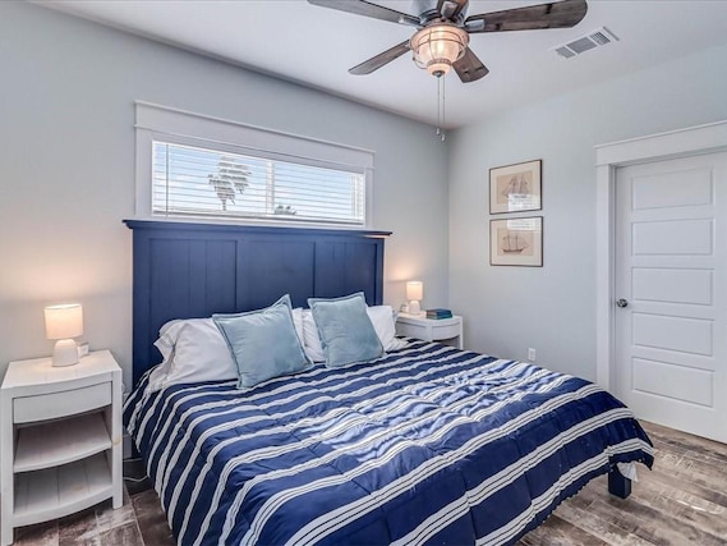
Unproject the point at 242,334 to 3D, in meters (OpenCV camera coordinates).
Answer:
(-0.71, 0.36, 2.42)

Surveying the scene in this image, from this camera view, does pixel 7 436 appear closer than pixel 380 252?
Yes

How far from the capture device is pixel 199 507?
4.91ft

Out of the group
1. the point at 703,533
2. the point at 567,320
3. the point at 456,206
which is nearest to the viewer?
the point at 703,533

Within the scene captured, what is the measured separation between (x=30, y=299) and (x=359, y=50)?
257cm

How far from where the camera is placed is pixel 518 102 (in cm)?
373

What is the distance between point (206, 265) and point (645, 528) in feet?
9.78

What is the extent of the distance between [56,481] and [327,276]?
7.02 ft

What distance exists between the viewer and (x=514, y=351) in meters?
3.97

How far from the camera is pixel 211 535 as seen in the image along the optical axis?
1.38 meters

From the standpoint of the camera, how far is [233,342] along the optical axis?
7.84 feet

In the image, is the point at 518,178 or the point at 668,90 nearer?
the point at 668,90

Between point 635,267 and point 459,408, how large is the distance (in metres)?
2.33

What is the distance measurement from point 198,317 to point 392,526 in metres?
2.13

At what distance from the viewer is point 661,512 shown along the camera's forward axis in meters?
2.06

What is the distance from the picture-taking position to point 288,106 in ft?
11.0

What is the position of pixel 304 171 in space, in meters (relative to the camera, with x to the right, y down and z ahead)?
(-0.50, -0.87, 3.49)

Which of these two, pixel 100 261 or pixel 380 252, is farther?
pixel 380 252

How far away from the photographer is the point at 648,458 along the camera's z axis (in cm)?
212

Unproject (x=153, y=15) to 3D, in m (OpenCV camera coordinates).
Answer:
(-1.25, -1.54, 2.47)

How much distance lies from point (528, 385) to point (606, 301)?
1631 millimetres

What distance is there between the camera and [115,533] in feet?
6.53

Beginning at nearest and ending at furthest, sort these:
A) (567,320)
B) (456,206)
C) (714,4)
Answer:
(714,4), (567,320), (456,206)
